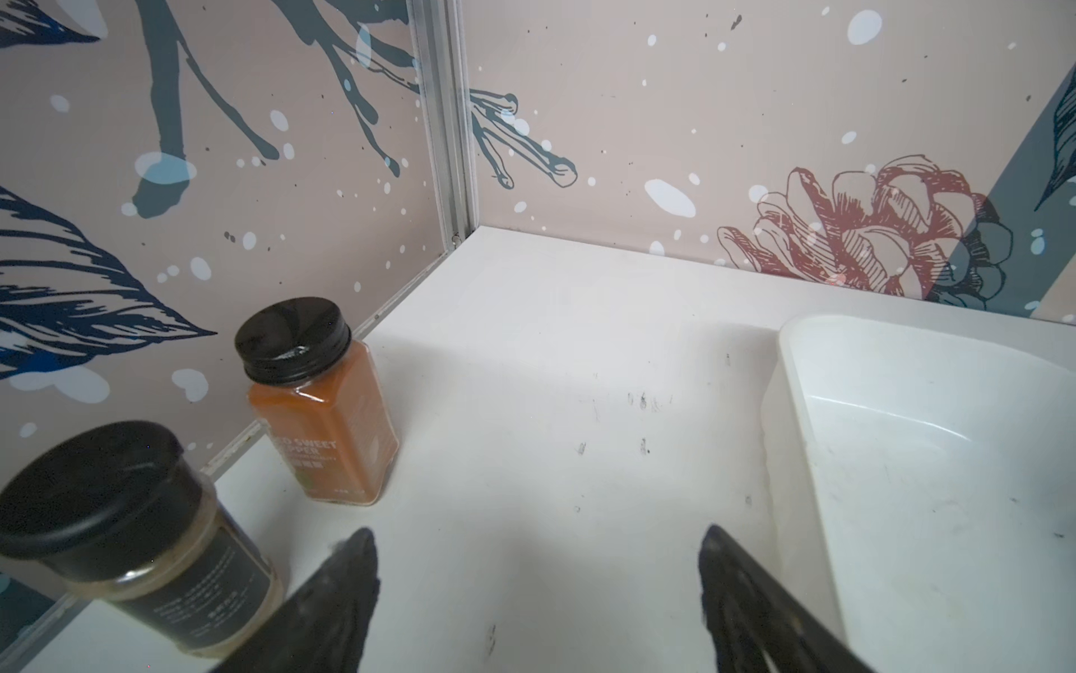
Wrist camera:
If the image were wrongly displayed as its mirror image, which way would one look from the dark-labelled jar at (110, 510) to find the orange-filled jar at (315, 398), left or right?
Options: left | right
left

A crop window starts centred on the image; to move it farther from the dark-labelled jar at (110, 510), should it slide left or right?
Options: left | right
right

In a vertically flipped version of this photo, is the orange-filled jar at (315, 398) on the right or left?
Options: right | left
left

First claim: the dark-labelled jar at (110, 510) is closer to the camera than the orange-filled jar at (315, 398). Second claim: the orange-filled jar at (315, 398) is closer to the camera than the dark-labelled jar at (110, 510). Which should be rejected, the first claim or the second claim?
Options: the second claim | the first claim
the second claim

